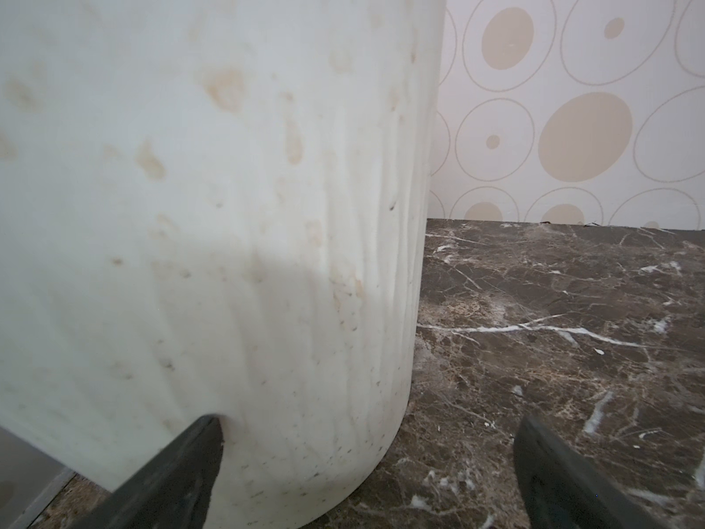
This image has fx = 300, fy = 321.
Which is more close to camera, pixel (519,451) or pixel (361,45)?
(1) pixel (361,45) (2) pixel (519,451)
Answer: (1) pixel (361,45)
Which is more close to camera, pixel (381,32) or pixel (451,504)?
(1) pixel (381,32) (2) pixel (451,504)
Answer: (1) pixel (381,32)
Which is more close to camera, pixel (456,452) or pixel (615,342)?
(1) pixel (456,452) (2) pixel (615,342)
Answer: (1) pixel (456,452)
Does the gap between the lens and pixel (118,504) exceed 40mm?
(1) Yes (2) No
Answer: (1) Yes
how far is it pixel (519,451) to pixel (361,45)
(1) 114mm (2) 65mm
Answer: (1) 114mm
